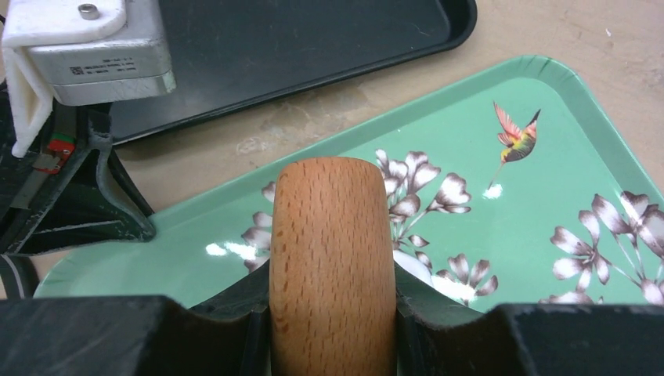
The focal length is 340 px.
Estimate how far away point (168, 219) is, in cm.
25.4
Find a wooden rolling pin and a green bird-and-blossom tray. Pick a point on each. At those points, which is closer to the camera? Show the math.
Wooden rolling pin: pixel (333, 293), depth ≈ 8.2 cm
Green bird-and-blossom tray: pixel (526, 215), depth ≈ 26.2 cm
Comparison: 8.2 < 26.2
Closer to the camera: wooden rolling pin
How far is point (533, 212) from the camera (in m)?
0.263
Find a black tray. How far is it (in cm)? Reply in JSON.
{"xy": [259, 50], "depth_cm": 29.3}
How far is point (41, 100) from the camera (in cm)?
11.9
